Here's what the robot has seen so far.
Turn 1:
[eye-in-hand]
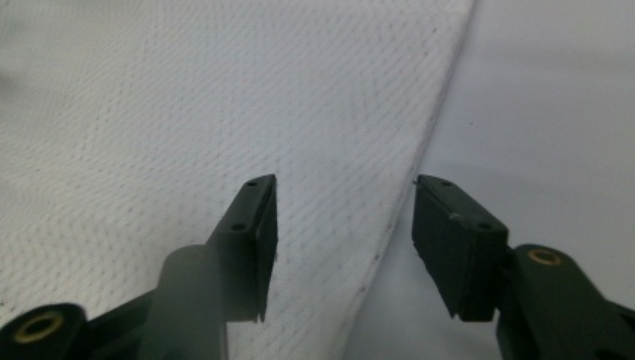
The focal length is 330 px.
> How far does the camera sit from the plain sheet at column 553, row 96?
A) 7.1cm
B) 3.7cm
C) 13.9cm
C) 13.9cm
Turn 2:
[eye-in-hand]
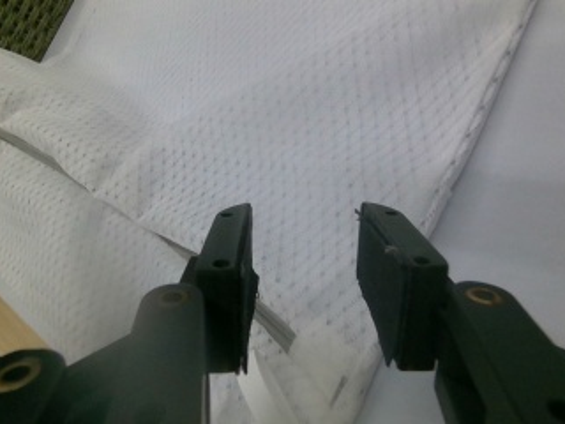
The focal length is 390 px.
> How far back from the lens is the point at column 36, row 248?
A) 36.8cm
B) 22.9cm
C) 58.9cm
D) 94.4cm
B) 22.9cm
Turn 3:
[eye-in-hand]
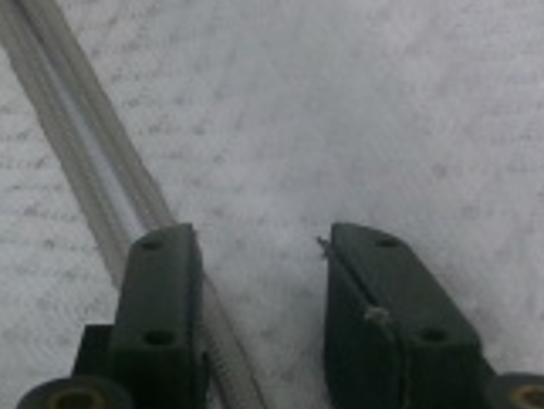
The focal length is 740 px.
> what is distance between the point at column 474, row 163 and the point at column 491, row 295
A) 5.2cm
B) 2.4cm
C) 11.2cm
B) 2.4cm
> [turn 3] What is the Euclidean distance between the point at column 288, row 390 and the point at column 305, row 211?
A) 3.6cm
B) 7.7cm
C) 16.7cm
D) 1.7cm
A) 3.6cm
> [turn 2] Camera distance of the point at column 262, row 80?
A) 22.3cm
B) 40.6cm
A) 22.3cm
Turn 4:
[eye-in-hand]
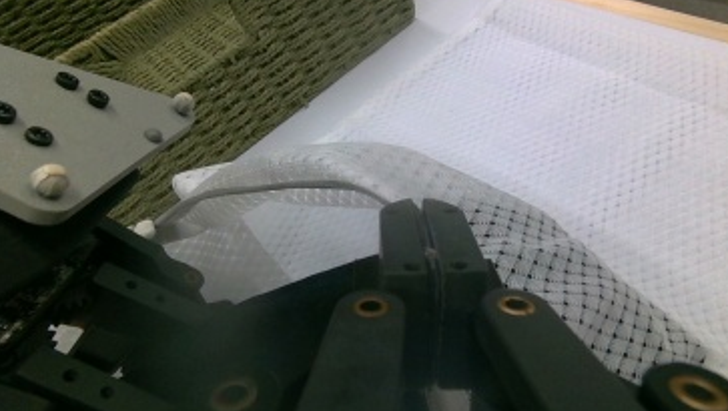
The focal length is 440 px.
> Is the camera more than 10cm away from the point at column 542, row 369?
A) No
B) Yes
A) No
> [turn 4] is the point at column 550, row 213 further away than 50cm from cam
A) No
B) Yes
A) No
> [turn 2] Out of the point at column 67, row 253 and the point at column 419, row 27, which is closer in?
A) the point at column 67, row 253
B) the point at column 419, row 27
B) the point at column 419, row 27
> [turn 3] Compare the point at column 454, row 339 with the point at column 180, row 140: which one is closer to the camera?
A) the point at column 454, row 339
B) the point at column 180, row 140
A) the point at column 454, row 339
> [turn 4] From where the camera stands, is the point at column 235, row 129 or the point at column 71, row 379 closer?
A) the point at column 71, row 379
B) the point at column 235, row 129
A) the point at column 71, row 379
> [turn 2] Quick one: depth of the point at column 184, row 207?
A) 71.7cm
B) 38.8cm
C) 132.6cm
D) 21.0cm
D) 21.0cm
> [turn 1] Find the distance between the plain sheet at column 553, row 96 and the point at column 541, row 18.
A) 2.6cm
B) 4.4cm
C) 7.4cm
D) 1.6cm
B) 4.4cm
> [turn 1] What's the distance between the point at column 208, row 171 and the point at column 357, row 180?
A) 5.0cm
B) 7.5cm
B) 7.5cm
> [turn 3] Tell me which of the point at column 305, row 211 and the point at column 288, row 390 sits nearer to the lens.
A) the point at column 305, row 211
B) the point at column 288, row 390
B) the point at column 288, row 390
